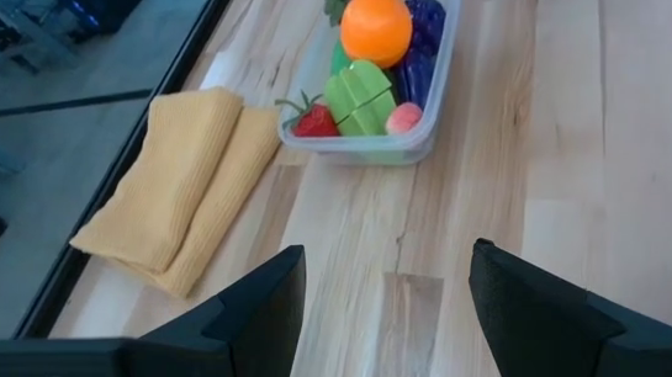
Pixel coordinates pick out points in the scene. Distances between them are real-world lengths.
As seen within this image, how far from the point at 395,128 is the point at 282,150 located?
13.7cm

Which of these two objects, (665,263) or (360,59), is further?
(360,59)

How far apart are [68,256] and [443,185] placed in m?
0.365

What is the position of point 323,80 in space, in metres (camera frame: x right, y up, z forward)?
(-0.010, 0.088, 0.329)

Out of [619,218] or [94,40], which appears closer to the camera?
[619,218]

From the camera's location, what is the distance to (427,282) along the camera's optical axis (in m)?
0.252

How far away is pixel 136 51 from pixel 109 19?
24.11 inches

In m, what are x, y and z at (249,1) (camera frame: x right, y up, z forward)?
(-0.117, 0.253, 0.546)

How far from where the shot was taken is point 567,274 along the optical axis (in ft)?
0.721

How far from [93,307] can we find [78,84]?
3.015 metres

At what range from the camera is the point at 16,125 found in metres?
2.912

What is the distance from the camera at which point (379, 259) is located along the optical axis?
27.4 cm

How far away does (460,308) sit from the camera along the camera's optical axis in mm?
236

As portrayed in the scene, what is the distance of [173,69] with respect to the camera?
1.645ft

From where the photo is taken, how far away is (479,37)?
33.7cm

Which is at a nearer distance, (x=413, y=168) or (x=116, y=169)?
(x=413, y=168)

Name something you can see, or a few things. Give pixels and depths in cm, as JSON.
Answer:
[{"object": "tupperware", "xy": [433, 94], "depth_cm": 25.6}, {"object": "strawberry", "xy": [316, 118], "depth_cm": 28.7}]

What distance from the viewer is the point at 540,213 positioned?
9.56 inches
